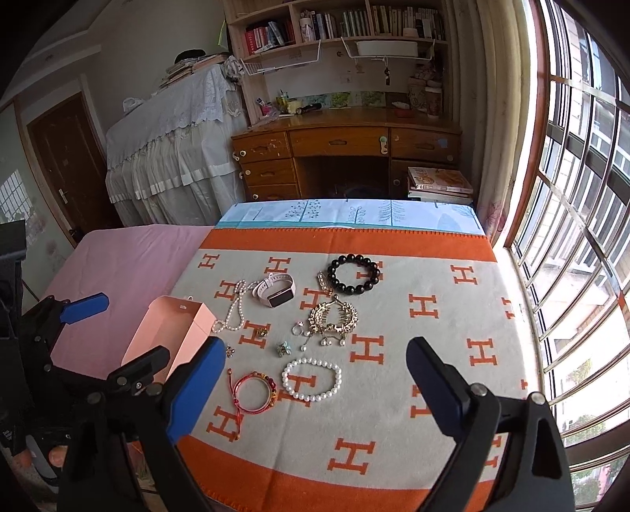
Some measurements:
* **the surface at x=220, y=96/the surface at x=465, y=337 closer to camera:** surface at x=465, y=337
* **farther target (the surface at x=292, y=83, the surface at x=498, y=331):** surface at x=292, y=83
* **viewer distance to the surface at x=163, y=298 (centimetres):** 38.5
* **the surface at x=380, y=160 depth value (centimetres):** 118.1
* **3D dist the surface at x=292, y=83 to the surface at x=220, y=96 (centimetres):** 50.2
